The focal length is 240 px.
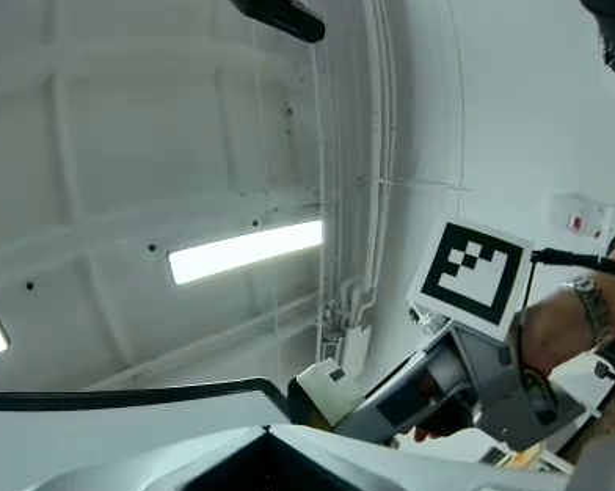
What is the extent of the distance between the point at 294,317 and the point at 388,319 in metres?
1.270

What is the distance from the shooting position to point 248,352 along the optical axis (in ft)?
7.357

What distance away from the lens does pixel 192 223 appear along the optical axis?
6.582ft

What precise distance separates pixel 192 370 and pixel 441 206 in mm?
3026

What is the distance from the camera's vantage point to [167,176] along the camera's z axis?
1.839 metres

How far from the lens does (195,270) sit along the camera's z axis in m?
1.247

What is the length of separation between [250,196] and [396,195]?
1.634 meters

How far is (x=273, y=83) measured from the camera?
96.62 inches

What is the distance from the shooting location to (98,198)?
4.773 feet

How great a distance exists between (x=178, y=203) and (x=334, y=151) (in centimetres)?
163.0

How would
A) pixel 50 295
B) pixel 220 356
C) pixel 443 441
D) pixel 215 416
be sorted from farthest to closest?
pixel 443 441 → pixel 220 356 → pixel 50 295 → pixel 215 416

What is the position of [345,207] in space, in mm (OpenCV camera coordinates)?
(436, -431, 2791)

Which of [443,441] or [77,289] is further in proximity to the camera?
[443,441]

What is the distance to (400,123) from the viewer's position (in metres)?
2.630

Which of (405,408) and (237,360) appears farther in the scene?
(237,360)

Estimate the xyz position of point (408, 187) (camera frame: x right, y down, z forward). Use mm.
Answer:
(1120, -665, 2677)

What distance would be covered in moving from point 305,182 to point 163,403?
2892 millimetres

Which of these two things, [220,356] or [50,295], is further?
[220,356]

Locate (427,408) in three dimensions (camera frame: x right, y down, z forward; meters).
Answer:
(0.087, 0.105, 0.133)

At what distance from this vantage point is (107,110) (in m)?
1.438

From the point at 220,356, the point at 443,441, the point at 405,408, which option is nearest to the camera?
the point at 405,408

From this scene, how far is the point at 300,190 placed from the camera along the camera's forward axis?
282.2 cm

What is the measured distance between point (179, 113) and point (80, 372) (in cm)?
248.8
